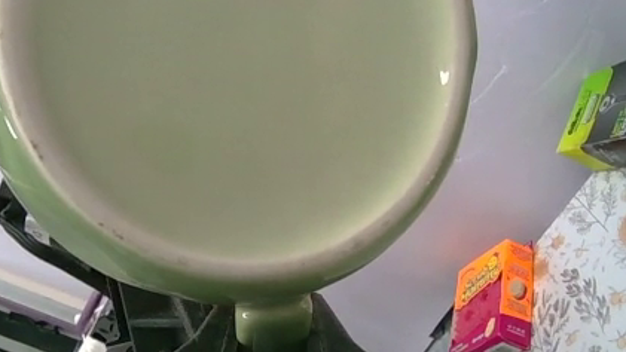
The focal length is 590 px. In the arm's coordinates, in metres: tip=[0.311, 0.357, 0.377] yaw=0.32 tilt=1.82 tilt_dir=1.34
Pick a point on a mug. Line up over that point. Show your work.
Mug: pixel (219, 58)
Going straight down, the gripper lands: right of the picture
Offset right in the picture ~ 0.050 m (measured parallel to the ground, though from here the point appears left of the landing spot)
Offset up in the picture ~ -0.049 m
Picture right, in the arm's axes = (cos(yaw), sin(yaw)) = (cos(0.32), sin(0.32)) = (0.949, 0.315)
Picture up, in the arm's axes = (-sin(yaw), cos(yaw)) = (-0.315, 0.949)
Move = offset right * picture right + offset up * picture up = 0.050 * (0.949, 0.315) + (-0.049) * (-0.315, 0.949) = (0.063, -0.031) m
Goal = tip + move = (0.311, 0.357) + (0.063, -0.031) = (0.374, 0.326) m
Length of the move = sqrt(0.063**2 + (-0.031)**2) = 0.070 m
Already lined up (within 0.02 m)? 0.070 >= 0.02, so no
